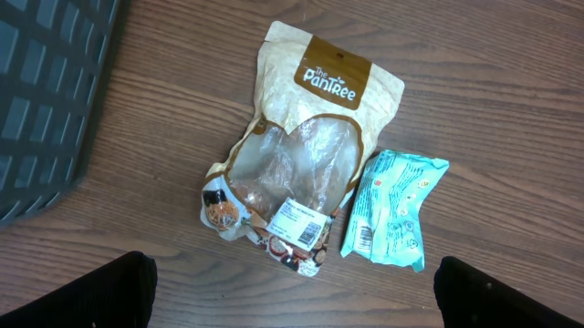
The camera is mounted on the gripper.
Camera-to-beige snack pouch range?
1: 57.3 cm 2: 27.4 cm 3: 39.6 cm 4: 82.8 cm
2

20 cm of clearance, enough for the beige snack pouch?
1: No 2: Yes
2

If I'm looking through this camera, how far away is the teal packet?
1: 28.5 cm 2: 59.7 cm
1

Check the length of the beige snack pouch.
1: 21.0 cm 2: 13.5 cm
1

